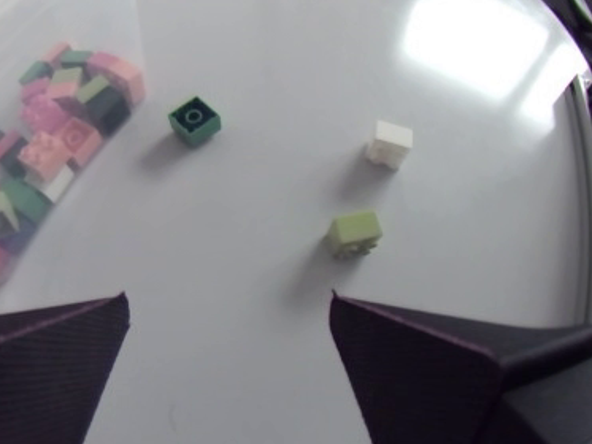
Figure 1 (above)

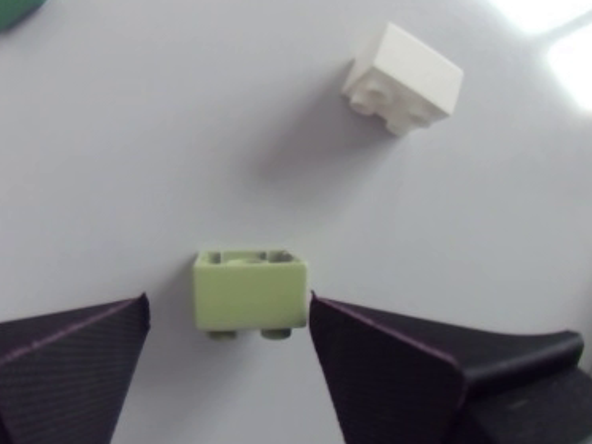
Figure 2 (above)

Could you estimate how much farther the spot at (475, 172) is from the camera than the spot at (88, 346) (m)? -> 0.083 metres, approximately.
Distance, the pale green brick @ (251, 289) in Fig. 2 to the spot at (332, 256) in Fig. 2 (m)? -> It's about 0.045 metres.
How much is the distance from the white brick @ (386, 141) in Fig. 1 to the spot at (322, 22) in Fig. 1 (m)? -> ~0.194 metres
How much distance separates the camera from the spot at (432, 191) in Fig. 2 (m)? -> Roughly 0.141 metres from the viewpoint.
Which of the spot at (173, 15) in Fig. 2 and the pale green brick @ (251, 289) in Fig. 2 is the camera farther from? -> I'd go with the spot at (173, 15) in Fig. 2.
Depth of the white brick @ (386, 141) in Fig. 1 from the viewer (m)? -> Looks like 0.275 metres.
